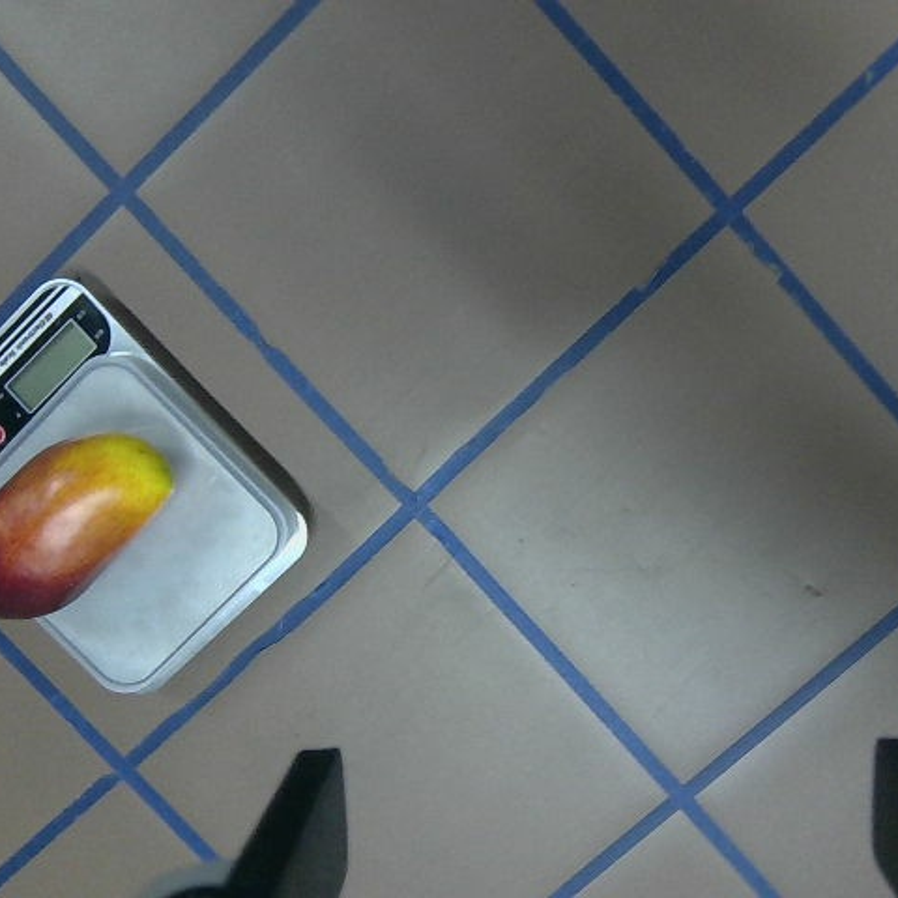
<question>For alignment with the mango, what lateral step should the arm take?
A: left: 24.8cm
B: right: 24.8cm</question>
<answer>A</answer>
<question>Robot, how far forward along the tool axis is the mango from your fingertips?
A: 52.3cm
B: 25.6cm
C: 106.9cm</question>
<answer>B</answer>
